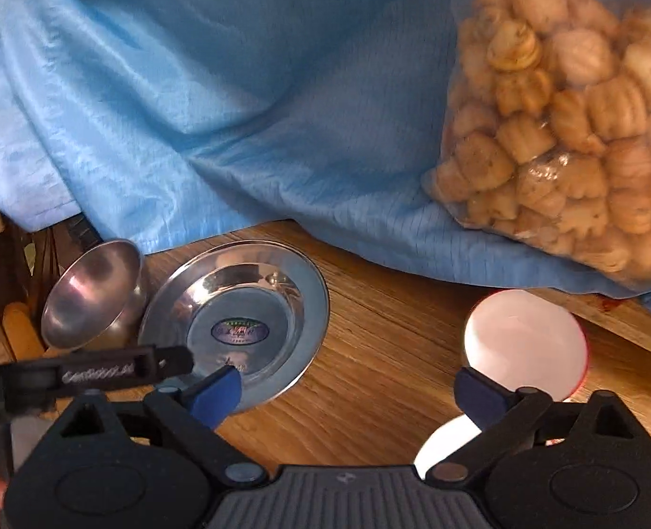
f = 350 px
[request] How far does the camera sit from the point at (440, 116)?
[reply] 22.6 centimeters from the camera.
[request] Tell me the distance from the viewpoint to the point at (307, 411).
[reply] The depth is 20.8 centimeters.
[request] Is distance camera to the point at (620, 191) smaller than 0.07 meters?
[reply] no
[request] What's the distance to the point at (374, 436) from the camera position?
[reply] Its depth is about 19.0 centimeters.
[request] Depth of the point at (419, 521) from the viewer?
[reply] Roughly 4.1 centimeters from the viewpoint.
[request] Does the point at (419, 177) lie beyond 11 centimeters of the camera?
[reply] yes
